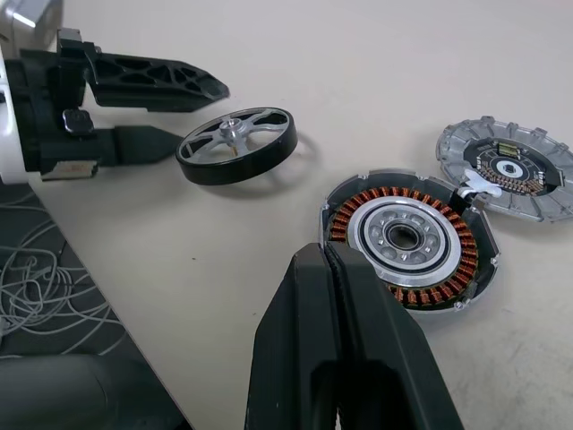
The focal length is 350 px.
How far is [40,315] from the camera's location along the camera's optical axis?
1030 millimetres

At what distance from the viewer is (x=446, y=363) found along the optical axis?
0.161 m

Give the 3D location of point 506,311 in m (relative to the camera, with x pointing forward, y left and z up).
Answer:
(0.176, -0.113, -0.049)

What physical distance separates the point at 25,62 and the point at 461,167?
0.797 feet

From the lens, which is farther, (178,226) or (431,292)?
(178,226)

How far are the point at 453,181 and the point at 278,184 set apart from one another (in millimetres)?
107

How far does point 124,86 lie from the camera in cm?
18.3

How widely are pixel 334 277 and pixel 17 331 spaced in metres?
1.252

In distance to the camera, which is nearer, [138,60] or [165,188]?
[138,60]

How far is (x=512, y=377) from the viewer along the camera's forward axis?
0.156m

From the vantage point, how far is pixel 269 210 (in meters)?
0.225

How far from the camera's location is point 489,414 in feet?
0.486

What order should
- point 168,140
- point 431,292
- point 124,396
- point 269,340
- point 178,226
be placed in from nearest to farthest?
point 269,340, point 431,292, point 178,226, point 168,140, point 124,396

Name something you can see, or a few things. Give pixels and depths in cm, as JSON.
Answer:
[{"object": "motor housing", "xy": [407, 238], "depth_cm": 18.8}, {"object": "spoked rotor", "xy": [237, 146], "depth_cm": 22.8}]

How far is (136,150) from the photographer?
240mm

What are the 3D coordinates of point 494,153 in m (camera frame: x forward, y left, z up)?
(0.227, -0.137, 0.039)

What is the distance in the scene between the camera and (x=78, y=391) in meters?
0.326

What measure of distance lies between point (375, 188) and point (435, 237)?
0.045 metres
